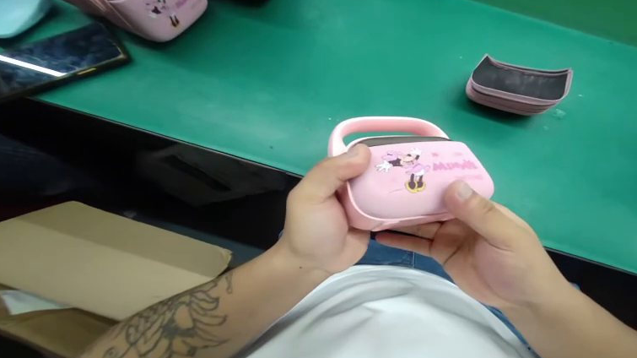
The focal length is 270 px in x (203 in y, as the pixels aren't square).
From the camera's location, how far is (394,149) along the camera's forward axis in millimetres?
175

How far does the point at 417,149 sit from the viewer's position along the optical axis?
17.3cm

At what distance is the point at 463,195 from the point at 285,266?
0.13 meters

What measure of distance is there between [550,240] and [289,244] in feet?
1.03

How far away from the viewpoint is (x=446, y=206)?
150 millimetres

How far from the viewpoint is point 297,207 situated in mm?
173

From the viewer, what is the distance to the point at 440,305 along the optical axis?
0.741 feet

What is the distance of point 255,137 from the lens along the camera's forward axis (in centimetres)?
35.0

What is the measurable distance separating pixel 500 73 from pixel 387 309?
0.37m

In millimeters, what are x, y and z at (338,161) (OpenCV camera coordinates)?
(13, -14, 165)

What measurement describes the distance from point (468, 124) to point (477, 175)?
192mm

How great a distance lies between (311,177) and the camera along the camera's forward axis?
0.17 m

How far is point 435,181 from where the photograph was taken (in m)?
0.16

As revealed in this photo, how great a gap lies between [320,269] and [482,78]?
0.32m

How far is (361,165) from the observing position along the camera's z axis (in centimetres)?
16.4

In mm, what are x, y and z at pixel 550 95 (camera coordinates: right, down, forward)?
(264, -130, 269)

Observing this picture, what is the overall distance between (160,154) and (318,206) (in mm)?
750

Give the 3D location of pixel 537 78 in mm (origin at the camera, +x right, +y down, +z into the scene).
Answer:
(256, -159, 283)
